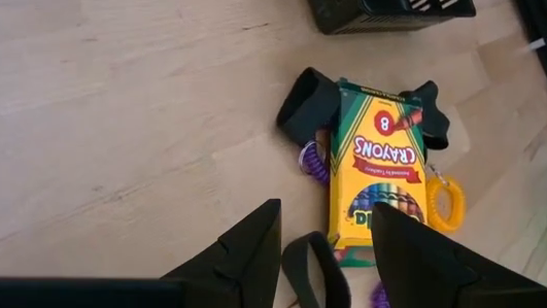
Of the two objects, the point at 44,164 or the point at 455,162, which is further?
the point at 455,162

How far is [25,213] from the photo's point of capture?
0.141m

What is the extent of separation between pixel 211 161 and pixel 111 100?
0.191ft

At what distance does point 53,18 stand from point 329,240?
0.615 ft

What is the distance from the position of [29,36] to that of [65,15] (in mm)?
20

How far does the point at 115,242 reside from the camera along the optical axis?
154 mm

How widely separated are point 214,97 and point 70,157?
81mm

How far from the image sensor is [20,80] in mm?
151

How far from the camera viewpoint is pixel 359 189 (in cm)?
21.3

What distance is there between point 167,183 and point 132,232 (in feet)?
0.094

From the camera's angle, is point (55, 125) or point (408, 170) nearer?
point (55, 125)

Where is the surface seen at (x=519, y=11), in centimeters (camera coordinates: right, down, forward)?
(41.5, -24.0, 53.4)

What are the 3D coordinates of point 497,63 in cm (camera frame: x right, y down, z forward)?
(30.8, -12.5, 43.9)

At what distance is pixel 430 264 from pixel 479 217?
0.321 metres

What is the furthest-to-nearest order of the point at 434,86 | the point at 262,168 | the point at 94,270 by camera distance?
the point at 434,86 > the point at 262,168 > the point at 94,270

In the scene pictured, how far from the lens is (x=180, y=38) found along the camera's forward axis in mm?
197

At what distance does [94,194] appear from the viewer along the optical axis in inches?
6.15

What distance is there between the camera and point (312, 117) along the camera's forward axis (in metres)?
0.212

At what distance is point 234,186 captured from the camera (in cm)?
19.3

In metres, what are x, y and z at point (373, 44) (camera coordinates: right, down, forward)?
(0.090, -0.098, 0.296)

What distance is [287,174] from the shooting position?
8.45 inches

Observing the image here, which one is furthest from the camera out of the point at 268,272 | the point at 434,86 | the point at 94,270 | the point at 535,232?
the point at 535,232

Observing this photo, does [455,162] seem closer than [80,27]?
No
